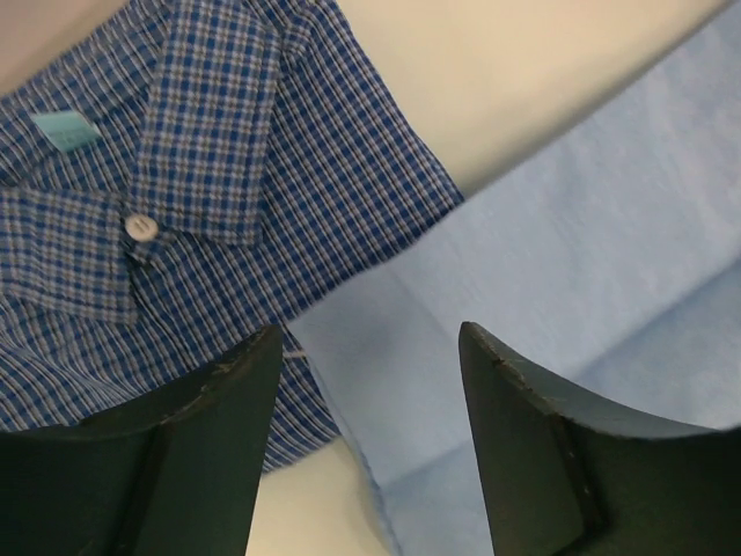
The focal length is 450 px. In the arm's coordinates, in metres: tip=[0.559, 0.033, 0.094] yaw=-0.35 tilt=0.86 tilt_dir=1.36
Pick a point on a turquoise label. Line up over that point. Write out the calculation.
Turquoise label: at (64, 130)
Where the gripper would land: (387, 318)
Offset right in the picture ≈ -0.135 m
Offset up in the picture ≈ 0.082 m
Picture right, in the arm's axes = (cos(yaw), sin(yaw)) = (cos(-0.35), sin(-0.35)) = (0.939, -0.343)
Picture up, in the arm's axes = (-sin(yaw), cos(yaw)) = (0.343, 0.939)
Move = offset right · picture right + offset up · picture up = -0.135 · (0.939, -0.343) + 0.082 · (0.343, 0.939) = (-0.099, 0.123) m
New position = tip + move = (0.559, 0.033) + (-0.099, 0.123) = (0.460, 0.156) m
Distance to move = √((-0.099)² + 0.123²) = 0.158 m
Lined up before the move (within 0.02 m)? 0.158 ≥ 0.02, so no
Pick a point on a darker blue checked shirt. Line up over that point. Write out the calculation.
Darker blue checked shirt: at (210, 152)
Where the gripper would land: (387, 318)
Offset right in the picture ≈ -0.070 m
Offset up in the picture ≈ 0.070 m
Picture right, in the arm's axes = (cos(yaw), sin(yaw)) = (cos(-0.35), sin(-0.35)) = (0.939, -0.343)
Picture up, in the arm's axes = (-sin(yaw), cos(yaw)) = (0.343, 0.939)
Move = offset right · picture right + offset up · picture up = -0.070 · (0.939, -0.343) + 0.070 · (0.343, 0.939) = (-0.042, 0.090) m
New position = tip + move = (0.559, 0.033) + (-0.042, 0.090) = (0.517, 0.123) m
Distance to move = √((-0.042)² + 0.090²) = 0.099 m
Lined up before the move (within 0.02 m)? 0.099 ≥ 0.02, so no
